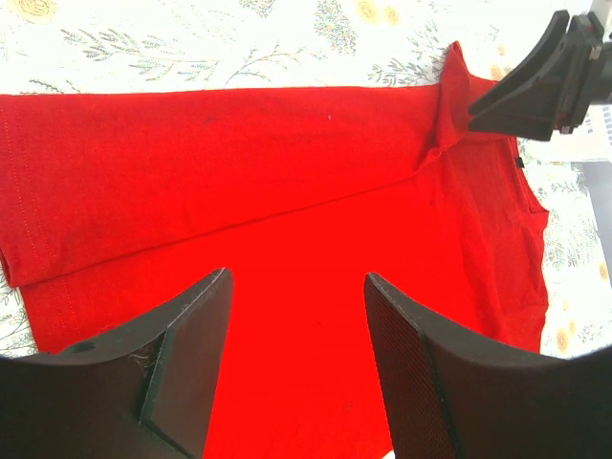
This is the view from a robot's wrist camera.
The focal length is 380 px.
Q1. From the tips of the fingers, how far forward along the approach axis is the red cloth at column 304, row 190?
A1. 15.3 centimeters forward.

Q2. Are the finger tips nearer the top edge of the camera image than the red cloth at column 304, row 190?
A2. No.

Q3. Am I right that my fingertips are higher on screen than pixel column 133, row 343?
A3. Yes.

